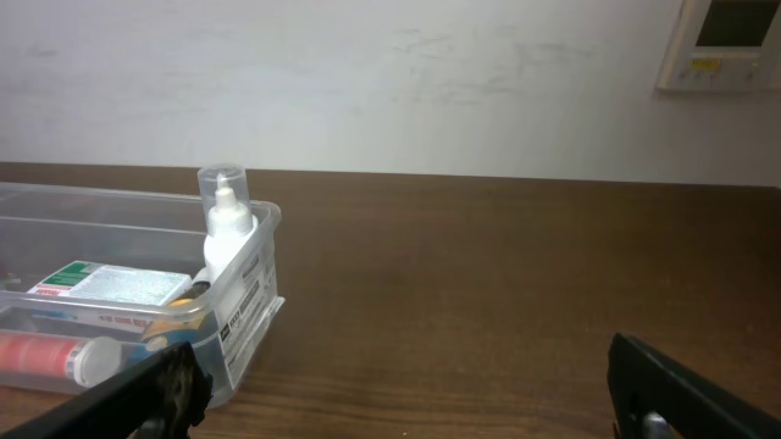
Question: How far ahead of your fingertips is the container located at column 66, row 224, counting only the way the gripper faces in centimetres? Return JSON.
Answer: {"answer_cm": 25.2}

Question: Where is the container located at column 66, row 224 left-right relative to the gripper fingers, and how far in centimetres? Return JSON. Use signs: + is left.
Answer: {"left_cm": 29.8}

